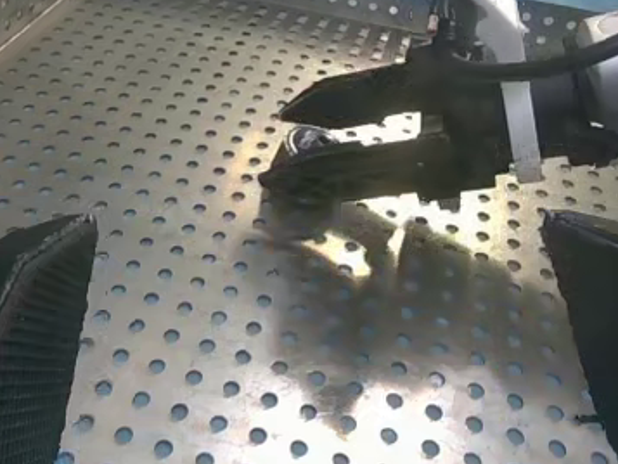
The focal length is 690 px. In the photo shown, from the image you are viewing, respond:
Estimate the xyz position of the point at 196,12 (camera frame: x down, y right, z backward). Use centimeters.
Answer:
(-15.4, -7.8, -45.9)

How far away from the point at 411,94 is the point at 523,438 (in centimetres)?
14.4

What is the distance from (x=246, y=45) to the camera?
43.3 centimetres

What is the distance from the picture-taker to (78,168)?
0.33 m

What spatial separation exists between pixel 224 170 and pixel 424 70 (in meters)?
0.12

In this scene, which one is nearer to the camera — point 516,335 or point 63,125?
point 516,335

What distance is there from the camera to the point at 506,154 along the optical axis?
28.0cm

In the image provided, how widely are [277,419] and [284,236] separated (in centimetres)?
9.3

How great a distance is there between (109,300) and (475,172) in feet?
0.52

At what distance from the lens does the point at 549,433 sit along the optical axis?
0.26 m

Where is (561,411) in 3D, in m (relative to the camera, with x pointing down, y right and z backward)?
(0.065, 0.092, -0.263)

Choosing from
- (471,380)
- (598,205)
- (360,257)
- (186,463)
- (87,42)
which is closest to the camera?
(186,463)

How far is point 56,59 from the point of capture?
15.46 inches

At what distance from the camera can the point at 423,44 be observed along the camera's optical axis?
0.896 ft

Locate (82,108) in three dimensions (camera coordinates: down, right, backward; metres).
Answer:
(-0.069, -0.125, -0.362)

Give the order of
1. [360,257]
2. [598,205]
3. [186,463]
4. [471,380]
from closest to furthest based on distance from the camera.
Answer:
[186,463] → [471,380] → [360,257] → [598,205]

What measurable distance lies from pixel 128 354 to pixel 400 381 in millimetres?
103

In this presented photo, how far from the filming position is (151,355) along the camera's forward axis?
0.26m

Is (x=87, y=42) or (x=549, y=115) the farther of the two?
(x=87, y=42)

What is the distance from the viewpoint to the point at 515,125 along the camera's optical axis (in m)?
0.27

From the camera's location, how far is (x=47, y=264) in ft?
0.27

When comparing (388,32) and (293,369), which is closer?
(293,369)

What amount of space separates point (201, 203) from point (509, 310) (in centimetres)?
14.4
